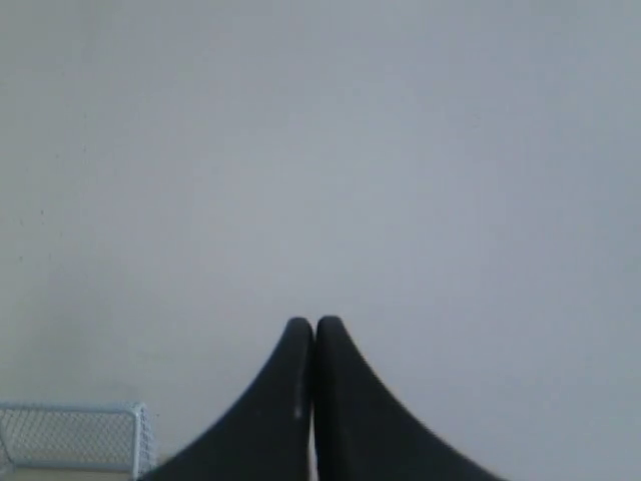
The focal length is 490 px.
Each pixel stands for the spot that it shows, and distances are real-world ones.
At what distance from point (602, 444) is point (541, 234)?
0.964 feet

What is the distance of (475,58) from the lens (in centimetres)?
63.7

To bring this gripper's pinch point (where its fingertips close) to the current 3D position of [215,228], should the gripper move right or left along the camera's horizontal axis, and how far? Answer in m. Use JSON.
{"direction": "left", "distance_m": 0.139}

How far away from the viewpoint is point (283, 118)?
65.6 centimetres

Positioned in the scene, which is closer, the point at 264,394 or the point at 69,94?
the point at 264,394

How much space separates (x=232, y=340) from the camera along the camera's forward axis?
67.9cm

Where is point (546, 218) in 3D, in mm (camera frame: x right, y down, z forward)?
(294, -2, 643)

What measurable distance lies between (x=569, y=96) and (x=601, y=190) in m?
0.127

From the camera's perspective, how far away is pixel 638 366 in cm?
65.1

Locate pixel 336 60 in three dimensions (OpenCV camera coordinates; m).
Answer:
(0.022, -0.208, 0.647)

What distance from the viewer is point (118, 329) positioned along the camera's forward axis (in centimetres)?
68.7

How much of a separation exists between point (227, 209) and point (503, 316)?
15.44 inches

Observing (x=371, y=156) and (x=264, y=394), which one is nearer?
(x=264, y=394)

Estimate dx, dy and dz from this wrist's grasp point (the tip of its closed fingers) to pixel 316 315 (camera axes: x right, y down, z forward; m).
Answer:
(-0.002, 0.097, 0.549)

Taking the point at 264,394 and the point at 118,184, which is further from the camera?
the point at 118,184

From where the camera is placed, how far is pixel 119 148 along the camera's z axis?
66.7 cm

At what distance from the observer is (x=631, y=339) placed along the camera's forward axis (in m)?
0.649

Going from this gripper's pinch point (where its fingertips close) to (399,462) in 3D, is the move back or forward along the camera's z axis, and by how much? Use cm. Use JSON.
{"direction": "back", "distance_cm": 5.8}

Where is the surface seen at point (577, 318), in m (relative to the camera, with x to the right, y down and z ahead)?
(0.337, 0.128, 0.651)

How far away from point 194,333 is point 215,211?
0.170 meters

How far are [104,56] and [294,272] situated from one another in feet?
1.253

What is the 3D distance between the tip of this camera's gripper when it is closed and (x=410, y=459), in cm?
5.8

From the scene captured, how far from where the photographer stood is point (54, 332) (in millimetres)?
692

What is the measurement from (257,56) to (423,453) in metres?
0.643

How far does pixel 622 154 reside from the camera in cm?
63.3
